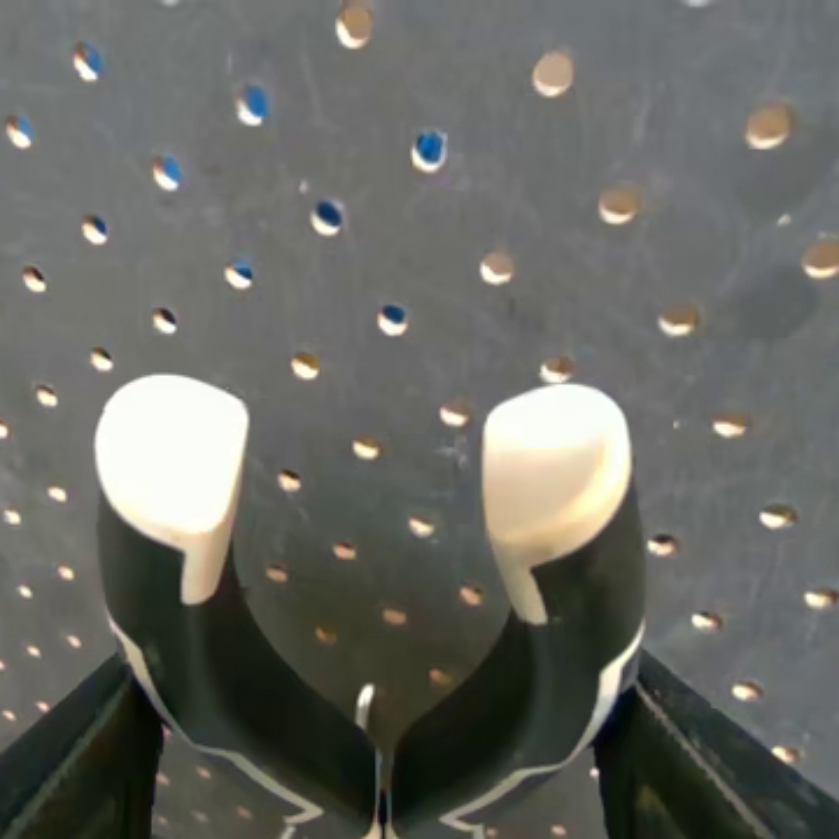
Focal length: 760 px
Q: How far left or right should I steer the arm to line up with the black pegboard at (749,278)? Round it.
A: Right 5 centimetres.
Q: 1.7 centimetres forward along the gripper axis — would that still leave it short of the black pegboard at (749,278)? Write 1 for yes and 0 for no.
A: 1
